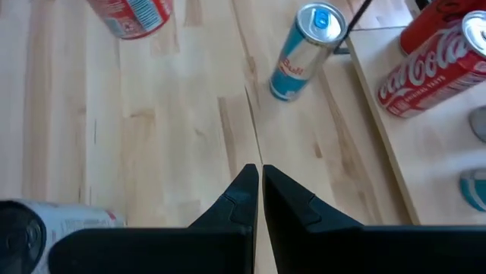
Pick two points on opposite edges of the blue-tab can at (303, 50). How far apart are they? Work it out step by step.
Real size ~ 4.7 cm
Opposite edges: (287, 38), (321, 64)
Apparent size = sqrt((321 - 287)**2 + (64 - 38)**2) = 43 px
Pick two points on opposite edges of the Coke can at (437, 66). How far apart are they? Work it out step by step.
Real size ~ 6.1 cm
Opposite edges: (424, 43), (453, 95)
Apparent size = sqrt((453 - 424)**2 + (95 - 43)**2) = 60 px
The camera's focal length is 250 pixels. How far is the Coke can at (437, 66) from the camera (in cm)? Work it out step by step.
Distance from the camera = focal length * real size / apparent size = 250 * 6.1 / 60 = 25.4 cm
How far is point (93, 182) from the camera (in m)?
0.301
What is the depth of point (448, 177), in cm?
30.6
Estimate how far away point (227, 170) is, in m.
0.325
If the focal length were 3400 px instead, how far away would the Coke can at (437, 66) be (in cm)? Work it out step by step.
Distance from the camera = focal length * real size / apparent size = 3400 * 6.1 / 60 = 345.7 cm
